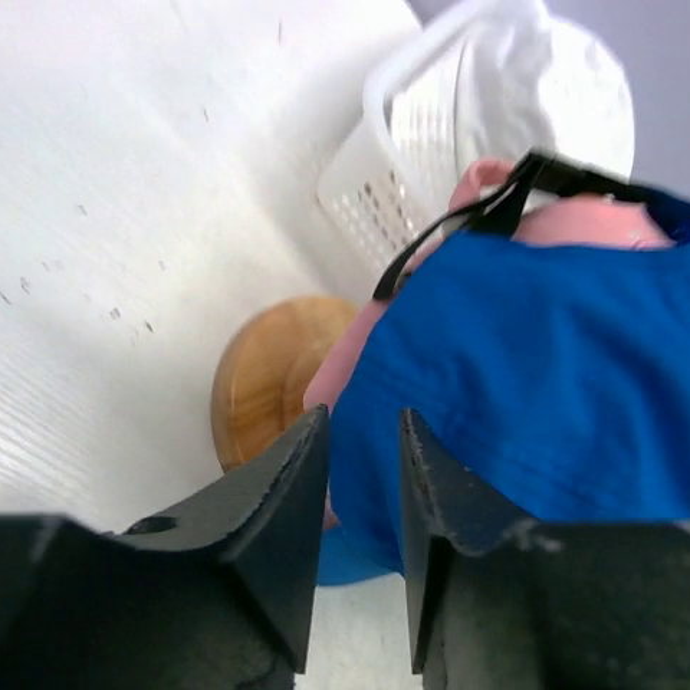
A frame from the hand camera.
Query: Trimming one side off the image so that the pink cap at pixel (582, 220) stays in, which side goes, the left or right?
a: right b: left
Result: b
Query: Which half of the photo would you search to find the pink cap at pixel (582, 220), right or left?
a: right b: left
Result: a
